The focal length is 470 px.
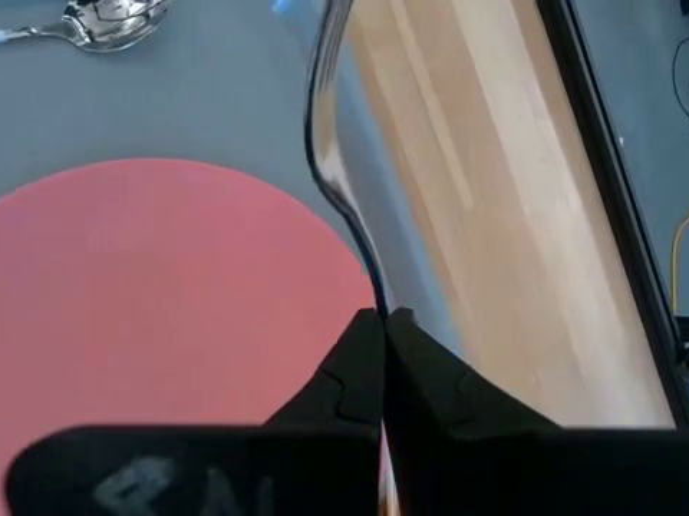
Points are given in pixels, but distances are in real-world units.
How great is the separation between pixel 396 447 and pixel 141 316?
17.7cm

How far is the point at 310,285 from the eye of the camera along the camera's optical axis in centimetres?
26.4

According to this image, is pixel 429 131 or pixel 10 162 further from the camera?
pixel 429 131

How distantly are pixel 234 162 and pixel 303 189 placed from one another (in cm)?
4.4

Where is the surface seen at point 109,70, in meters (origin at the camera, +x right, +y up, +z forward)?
(-0.121, 0.096, 0.235)

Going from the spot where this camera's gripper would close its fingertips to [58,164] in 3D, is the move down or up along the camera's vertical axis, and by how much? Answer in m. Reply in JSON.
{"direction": "up", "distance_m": 0.064}

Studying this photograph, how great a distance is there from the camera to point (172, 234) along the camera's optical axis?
0.763ft

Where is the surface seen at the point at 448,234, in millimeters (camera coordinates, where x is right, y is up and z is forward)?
(74, 17, 334)

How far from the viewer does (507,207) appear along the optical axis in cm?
36.5

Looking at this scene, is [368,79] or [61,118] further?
[368,79]

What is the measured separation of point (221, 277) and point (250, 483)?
0.713 feet

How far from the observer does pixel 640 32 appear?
1.85 meters

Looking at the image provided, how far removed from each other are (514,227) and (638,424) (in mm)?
226

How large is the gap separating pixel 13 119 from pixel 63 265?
0.244ft

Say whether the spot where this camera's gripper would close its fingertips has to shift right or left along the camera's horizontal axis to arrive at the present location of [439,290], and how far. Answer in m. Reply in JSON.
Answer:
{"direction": "right", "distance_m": 0.054}

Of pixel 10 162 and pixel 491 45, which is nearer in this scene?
pixel 10 162

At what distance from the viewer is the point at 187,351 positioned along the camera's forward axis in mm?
234

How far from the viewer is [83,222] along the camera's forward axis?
212 millimetres

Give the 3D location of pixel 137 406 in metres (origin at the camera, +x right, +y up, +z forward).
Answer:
(-0.100, -0.072, 0.221)

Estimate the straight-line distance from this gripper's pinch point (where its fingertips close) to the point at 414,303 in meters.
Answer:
0.20

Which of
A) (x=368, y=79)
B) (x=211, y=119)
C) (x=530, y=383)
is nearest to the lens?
(x=211, y=119)

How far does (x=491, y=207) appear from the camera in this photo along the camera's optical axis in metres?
0.36

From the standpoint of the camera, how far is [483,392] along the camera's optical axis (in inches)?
2.70

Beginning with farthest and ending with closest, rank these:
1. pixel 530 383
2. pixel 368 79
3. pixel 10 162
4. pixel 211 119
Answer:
1. pixel 530 383
2. pixel 368 79
3. pixel 211 119
4. pixel 10 162

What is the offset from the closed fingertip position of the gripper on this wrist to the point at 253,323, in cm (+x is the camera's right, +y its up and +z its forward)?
(-5.8, -1.7, 14.1)

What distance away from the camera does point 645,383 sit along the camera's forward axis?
0.43 metres

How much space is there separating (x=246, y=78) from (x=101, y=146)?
91 mm
